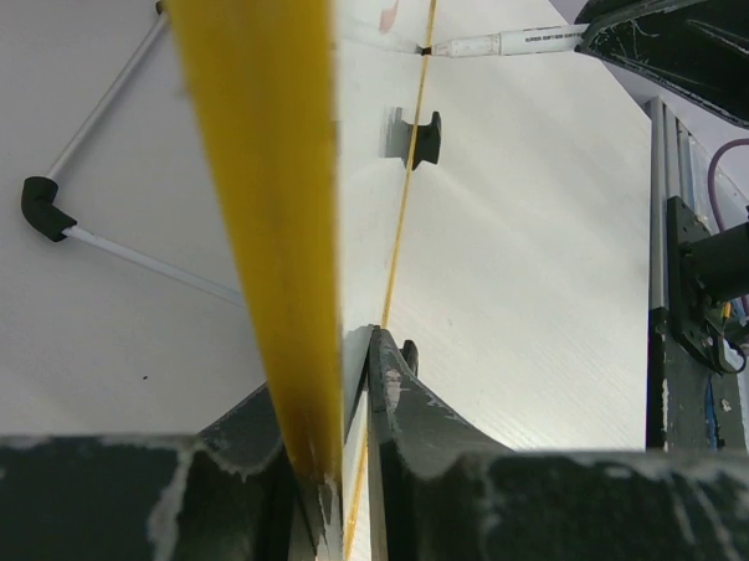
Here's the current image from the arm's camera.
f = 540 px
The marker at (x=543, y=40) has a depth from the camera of 22.7cm.
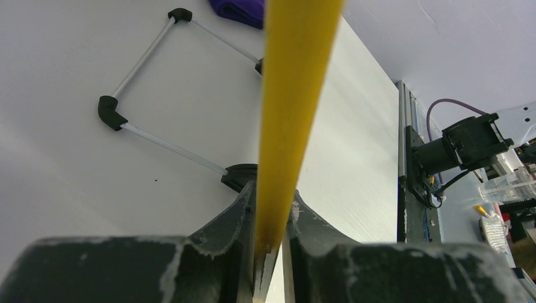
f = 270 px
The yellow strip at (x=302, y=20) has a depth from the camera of 3.9cm.
